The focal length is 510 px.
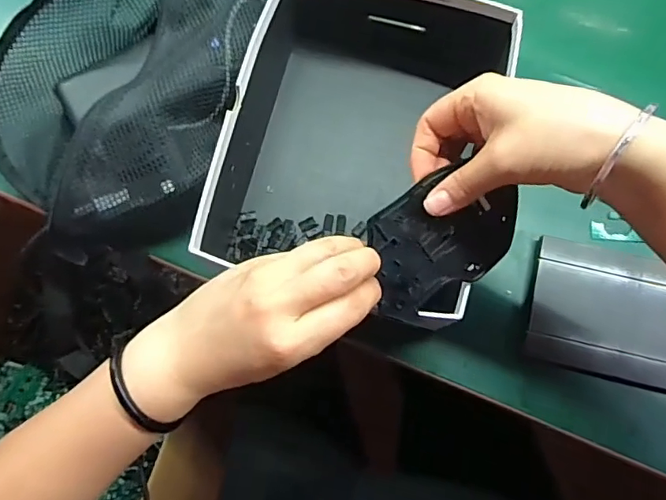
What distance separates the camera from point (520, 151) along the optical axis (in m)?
0.261

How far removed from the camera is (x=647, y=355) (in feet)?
1.321

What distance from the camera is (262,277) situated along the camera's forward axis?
27.1cm

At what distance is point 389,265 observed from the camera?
1.028 feet

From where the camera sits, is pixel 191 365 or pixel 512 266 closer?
pixel 191 365

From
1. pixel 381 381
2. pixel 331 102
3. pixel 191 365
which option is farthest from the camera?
pixel 381 381

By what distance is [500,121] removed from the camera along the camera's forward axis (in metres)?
0.274

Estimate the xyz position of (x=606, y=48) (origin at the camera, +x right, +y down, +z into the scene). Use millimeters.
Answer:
(388, -286, 723)

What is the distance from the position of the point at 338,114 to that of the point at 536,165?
0.256 meters

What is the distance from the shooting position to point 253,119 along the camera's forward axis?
16.51 inches

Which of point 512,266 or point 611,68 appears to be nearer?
point 512,266

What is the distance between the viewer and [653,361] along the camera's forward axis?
400mm

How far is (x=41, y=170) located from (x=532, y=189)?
42.0cm

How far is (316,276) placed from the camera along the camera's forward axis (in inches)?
10.17

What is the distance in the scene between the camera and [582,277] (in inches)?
16.21

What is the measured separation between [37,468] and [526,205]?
393 mm

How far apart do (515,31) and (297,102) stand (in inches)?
7.65

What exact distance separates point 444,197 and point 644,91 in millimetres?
545

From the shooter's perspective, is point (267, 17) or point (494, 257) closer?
point (494, 257)

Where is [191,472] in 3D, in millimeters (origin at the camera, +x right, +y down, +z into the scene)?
(-189, 299, 686)

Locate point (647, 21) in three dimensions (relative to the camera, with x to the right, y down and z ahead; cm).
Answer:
(42.1, -30.5, 68.1)

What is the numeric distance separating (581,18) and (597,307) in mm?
532

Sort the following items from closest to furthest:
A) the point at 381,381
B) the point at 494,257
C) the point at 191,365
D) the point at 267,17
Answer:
the point at 191,365 → the point at 494,257 → the point at 267,17 → the point at 381,381
